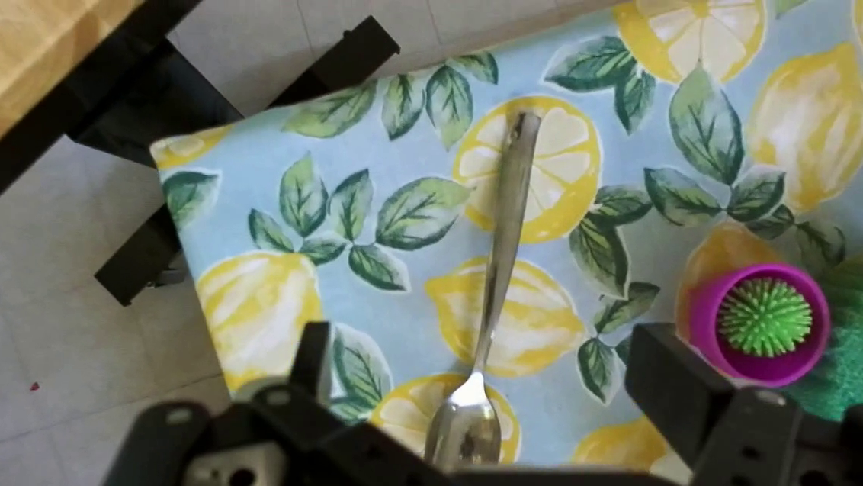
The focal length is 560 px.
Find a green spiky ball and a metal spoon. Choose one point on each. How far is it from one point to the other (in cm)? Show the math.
Green spiky ball: pixel (765, 317), depth ≈ 26.9 cm
Metal spoon: pixel (502, 260), depth ≈ 29.0 cm
Difference in the image plane ≈ 12.5 cm
Depth difference = 29.0 - 26.9 = 2.1 cm
Straight-line distance = √(difference in the image plane² + depth difference²) = √(12.5² + 2.1²) = 12.7 cm
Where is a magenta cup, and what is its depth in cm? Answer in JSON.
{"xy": [707, 327], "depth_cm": 26.8}
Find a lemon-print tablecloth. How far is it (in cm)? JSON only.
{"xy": [391, 304], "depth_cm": 29.5}
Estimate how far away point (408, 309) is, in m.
0.30
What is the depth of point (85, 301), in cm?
103.2
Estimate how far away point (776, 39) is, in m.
0.29
